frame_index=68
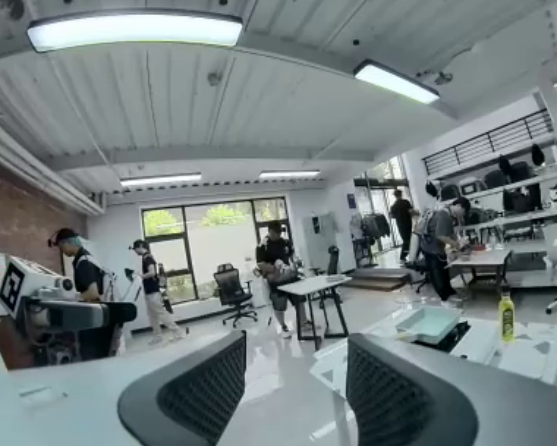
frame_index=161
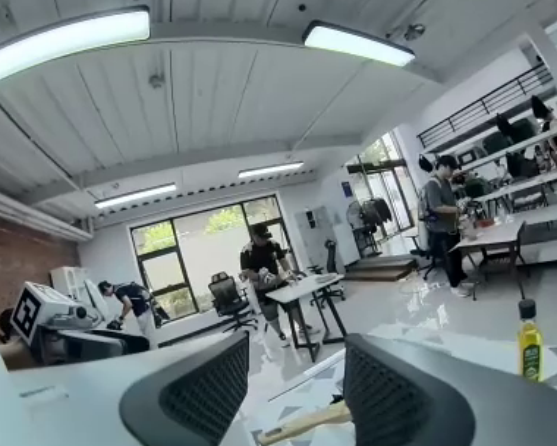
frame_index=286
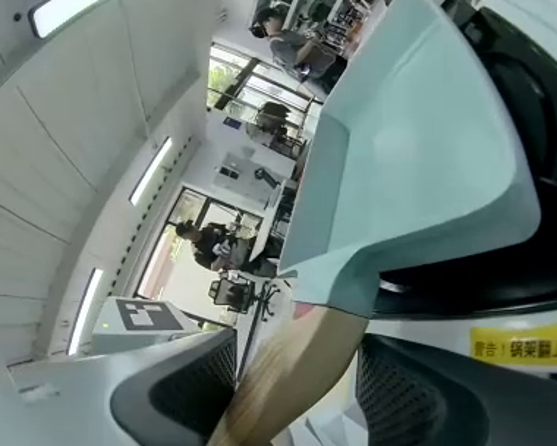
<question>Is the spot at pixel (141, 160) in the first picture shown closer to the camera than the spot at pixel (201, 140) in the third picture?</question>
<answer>yes</answer>
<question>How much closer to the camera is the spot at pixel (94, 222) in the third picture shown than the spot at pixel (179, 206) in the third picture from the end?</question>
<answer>8.7 feet</answer>
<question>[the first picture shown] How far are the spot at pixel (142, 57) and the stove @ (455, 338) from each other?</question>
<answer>8.3 feet</answer>
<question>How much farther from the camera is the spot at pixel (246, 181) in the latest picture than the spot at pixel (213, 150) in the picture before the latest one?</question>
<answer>5.5 feet</answer>
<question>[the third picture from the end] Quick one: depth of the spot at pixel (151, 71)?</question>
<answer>5.3 feet</answer>
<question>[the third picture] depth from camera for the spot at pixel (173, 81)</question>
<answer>10.4 feet</answer>
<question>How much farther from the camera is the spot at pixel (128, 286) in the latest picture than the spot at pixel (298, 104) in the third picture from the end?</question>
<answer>4.8 feet</answer>
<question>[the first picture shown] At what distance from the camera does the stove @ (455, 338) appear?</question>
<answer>1.7 feet</answer>
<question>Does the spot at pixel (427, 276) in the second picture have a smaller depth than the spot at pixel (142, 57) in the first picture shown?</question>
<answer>no</answer>
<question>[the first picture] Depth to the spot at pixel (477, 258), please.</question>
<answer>6.6 feet</answer>
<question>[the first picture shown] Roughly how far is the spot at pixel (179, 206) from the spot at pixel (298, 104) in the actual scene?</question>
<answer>12.1 feet</answer>
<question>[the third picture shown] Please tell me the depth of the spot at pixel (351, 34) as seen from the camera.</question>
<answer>6.6 feet</answer>
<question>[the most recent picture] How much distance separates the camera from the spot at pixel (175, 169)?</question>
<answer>15.5 feet</answer>
